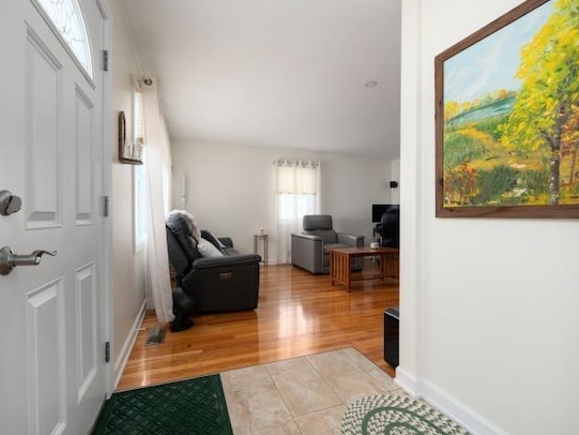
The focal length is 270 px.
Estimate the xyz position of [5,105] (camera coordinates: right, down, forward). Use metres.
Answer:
(-0.70, -0.28, 0.66)

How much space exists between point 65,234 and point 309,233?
448 centimetres

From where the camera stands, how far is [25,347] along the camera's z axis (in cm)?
74

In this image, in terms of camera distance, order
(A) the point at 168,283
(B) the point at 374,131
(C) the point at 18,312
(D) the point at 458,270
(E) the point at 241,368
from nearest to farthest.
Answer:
(C) the point at 18,312
(D) the point at 458,270
(E) the point at 241,368
(A) the point at 168,283
(B) the point at 374,131

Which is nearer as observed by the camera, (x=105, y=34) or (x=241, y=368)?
(x=105, y=34)

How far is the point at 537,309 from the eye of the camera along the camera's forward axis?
1034 mm

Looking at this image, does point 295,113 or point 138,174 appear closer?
point 138,174

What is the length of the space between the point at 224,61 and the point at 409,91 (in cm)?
171

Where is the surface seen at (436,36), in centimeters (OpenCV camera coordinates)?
(77, -95, 142)

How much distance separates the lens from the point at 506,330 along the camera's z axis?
1.13 metres

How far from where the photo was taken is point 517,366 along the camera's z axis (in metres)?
1.10

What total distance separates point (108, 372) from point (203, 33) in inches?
92.9

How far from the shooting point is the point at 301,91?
3011mm

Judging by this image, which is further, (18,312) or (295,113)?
(295,113)

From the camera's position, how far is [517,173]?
1.11m

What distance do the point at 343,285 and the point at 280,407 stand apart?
2552mm

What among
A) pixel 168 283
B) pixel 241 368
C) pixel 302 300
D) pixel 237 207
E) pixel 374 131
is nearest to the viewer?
pixel 241 368

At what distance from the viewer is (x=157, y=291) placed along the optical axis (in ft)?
7.59

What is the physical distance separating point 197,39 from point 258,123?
1937 mm

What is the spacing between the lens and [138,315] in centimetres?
239

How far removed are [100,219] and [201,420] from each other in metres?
1.10

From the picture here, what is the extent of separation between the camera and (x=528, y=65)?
1058 mm

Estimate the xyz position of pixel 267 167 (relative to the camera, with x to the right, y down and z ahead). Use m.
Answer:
(-0.46, -1.01, 5.43)
